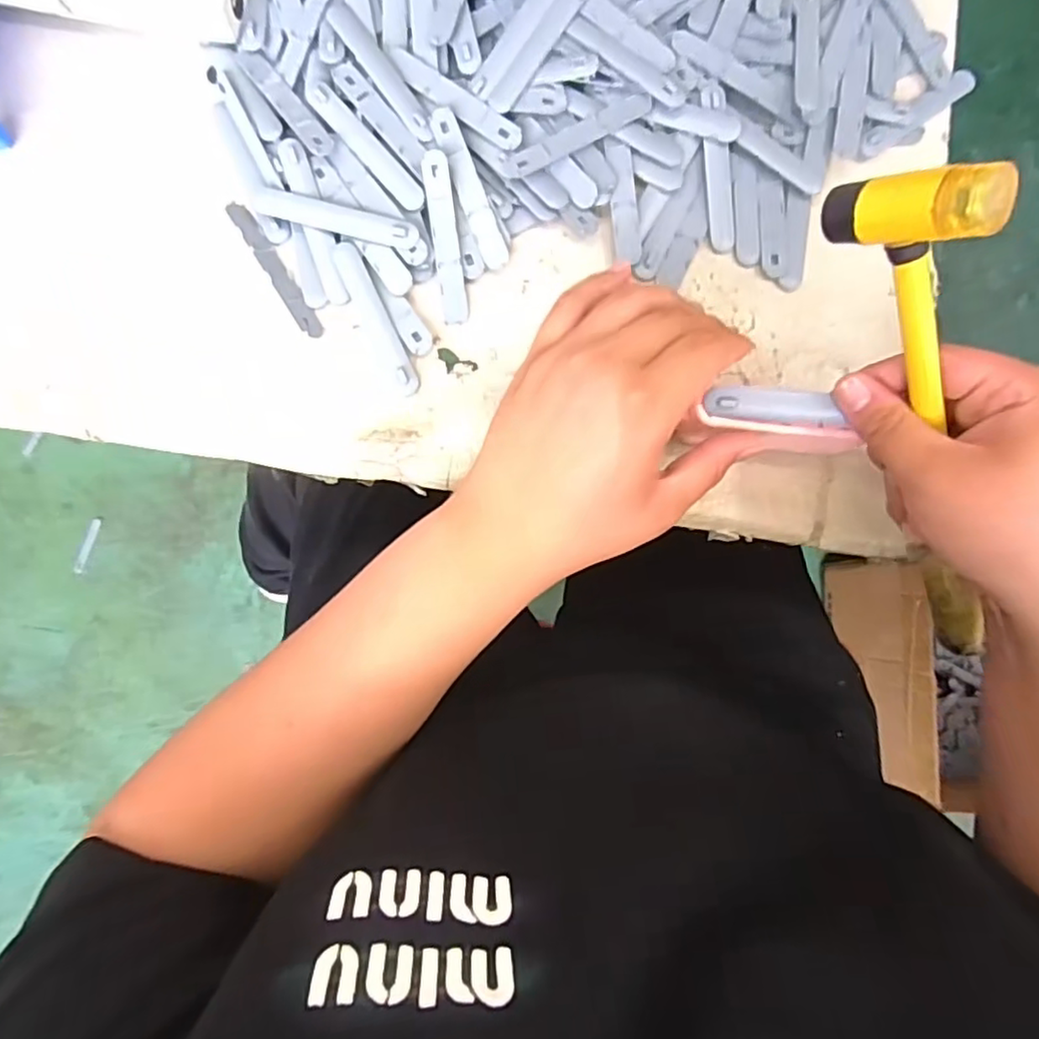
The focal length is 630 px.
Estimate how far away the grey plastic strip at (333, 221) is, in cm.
36.0
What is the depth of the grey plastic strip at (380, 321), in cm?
36.0
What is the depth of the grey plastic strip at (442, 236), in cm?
36.2
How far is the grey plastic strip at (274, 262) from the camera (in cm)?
36.1
